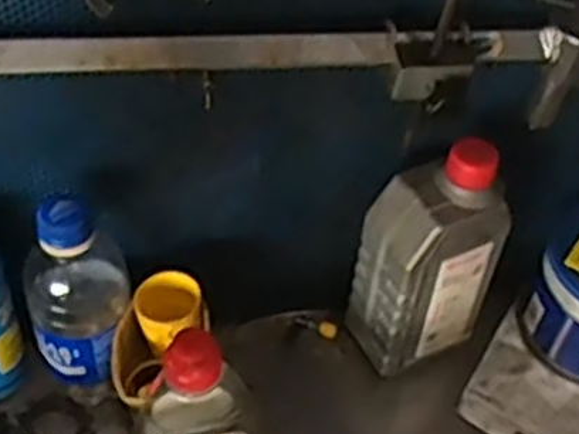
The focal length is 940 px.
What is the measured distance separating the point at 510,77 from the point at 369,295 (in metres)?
0.172

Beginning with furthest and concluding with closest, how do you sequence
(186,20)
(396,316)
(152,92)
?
(396,316), (152,92), (186,20)

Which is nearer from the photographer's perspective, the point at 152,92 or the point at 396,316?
the point at 152,92

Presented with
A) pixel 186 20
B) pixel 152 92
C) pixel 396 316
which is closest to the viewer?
pixel 186 20

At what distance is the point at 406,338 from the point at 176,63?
0.252 m

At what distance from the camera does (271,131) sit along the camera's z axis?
22.93 inches

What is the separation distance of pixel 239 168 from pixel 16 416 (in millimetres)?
222

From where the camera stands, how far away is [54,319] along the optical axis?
22.08 inches

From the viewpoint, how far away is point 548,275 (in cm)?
63.3

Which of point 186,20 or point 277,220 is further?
point 277,220

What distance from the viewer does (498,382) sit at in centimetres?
66.4

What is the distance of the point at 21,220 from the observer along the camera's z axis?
1.855ft

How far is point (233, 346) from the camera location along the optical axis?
26.90 inches

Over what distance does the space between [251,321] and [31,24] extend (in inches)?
11.11

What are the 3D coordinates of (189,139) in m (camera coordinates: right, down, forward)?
(-0.060, -0.047, 0.565)

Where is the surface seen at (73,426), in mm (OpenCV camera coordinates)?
(-142, 138, 624)

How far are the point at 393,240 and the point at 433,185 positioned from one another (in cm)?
4.3

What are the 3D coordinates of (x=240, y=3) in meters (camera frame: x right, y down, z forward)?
(-0.026, -0.112, 0.488)

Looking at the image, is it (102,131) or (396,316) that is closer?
(102,131)

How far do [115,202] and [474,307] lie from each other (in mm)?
253

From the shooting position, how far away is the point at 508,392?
25.97 inches

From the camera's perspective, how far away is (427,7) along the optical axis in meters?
0.527

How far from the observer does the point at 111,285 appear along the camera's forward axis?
1.899ft
